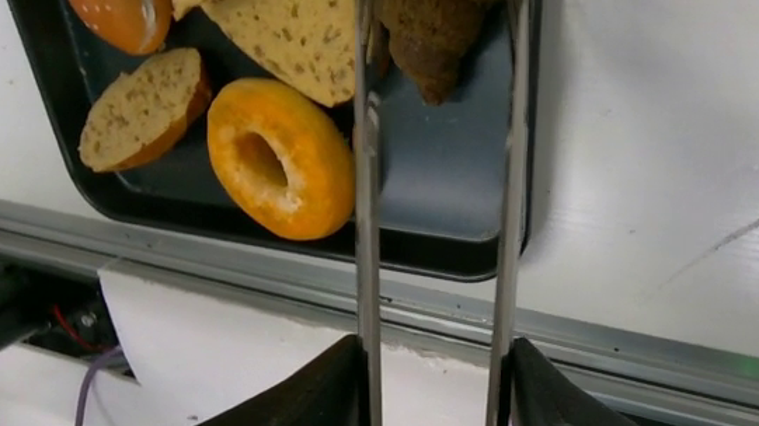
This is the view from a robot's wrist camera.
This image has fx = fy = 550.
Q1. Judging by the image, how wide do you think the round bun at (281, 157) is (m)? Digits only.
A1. 0.098

